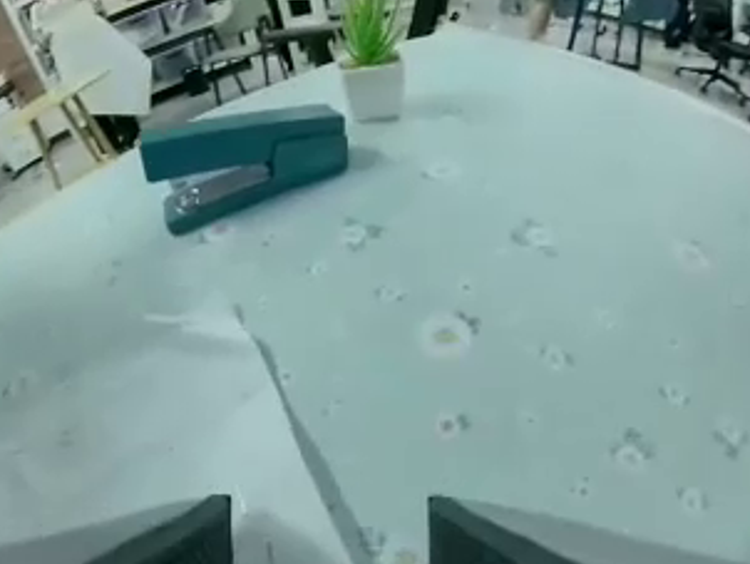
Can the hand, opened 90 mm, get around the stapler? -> yes
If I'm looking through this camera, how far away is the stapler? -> 216 mm
